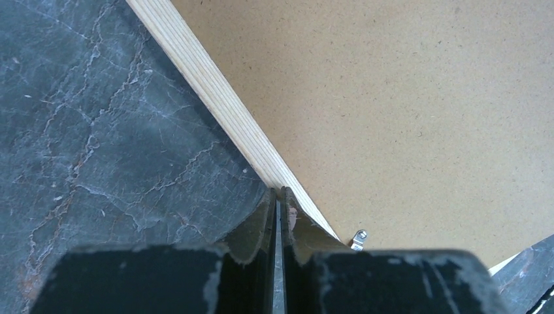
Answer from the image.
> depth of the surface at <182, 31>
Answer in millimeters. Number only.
131
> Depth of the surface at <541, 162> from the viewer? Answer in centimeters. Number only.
19.3
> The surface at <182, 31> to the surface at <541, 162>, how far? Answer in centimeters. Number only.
24.2
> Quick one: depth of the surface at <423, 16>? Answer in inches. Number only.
5.9
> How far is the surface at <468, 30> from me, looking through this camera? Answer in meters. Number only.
0.158
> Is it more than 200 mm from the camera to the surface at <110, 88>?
No
